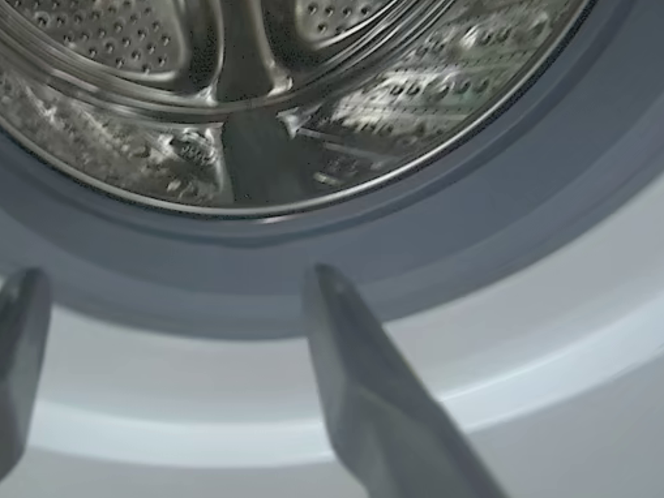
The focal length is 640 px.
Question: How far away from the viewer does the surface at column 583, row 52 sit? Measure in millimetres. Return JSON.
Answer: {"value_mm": 309}

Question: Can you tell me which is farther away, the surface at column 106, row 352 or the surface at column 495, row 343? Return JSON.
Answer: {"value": "surface at column 495, row 343"}

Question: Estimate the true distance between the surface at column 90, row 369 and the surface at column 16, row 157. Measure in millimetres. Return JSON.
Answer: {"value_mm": 113}

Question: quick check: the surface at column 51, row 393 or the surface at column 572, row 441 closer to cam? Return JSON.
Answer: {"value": "surface at column 51, row 393"}

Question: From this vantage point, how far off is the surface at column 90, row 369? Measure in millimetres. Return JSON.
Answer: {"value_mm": 303}

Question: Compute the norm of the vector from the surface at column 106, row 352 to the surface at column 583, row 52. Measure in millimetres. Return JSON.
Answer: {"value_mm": 257}

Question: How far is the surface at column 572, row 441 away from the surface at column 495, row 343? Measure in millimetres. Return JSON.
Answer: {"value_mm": 88}

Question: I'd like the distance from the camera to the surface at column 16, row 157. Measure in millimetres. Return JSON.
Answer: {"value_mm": 293}

